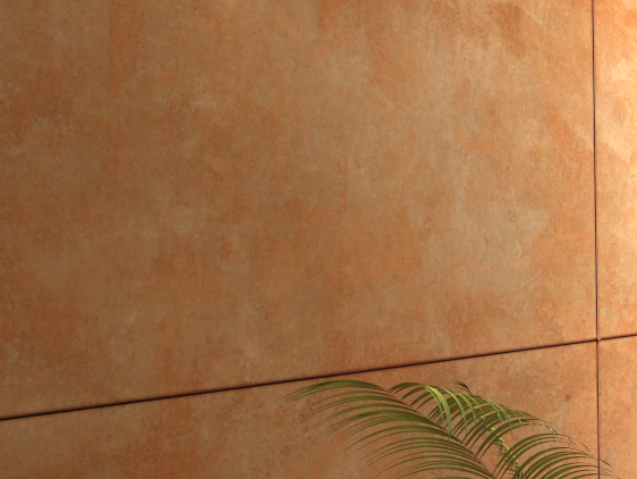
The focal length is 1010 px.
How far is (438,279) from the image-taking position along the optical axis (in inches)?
66.4

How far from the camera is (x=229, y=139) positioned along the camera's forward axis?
1.45 meters

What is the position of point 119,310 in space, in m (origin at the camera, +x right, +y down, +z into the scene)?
(-0.27, 0.09, 1.36)

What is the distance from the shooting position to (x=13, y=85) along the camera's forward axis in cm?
128

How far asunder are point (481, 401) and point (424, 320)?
1.89 feet

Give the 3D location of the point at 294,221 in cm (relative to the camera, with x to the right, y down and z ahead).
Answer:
(-4, -3, 152)

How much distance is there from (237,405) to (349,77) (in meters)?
0.53

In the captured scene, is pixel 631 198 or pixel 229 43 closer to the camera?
pixel 229 43

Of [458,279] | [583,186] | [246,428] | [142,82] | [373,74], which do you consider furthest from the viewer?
[583,186]

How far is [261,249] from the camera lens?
1.48 meters

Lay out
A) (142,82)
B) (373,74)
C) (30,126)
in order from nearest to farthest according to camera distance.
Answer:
(30,126)
(142,82)
(373,74)

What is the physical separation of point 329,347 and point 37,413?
0.46 meters

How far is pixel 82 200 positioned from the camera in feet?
4.35

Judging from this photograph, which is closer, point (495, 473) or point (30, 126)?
point (30, 126)

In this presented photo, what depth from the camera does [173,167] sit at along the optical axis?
140cm

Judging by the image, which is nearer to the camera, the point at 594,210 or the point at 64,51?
the point at 64,51

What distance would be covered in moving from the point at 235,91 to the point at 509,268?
2.04 ft

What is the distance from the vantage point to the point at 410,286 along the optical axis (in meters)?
1.65

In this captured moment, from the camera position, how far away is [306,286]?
1.53 metres

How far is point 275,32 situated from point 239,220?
0.29 meters

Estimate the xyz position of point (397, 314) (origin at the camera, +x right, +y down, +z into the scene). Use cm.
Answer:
(13, 12, 164)

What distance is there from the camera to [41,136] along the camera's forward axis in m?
1.30

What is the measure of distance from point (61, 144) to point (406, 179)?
581 millimetres
